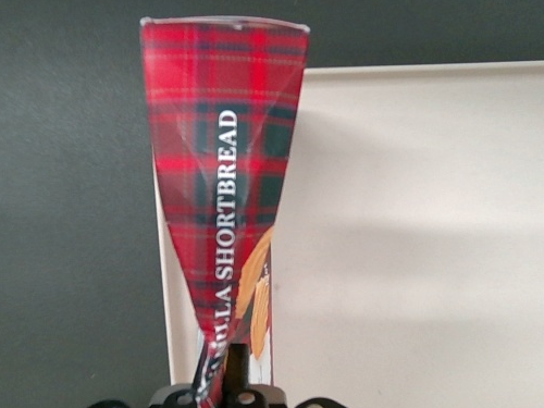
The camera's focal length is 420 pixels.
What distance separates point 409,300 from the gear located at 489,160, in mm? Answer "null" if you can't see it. null
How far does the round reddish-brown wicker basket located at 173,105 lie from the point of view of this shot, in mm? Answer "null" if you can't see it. null
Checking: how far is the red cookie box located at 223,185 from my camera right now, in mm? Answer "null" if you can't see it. 103 mm
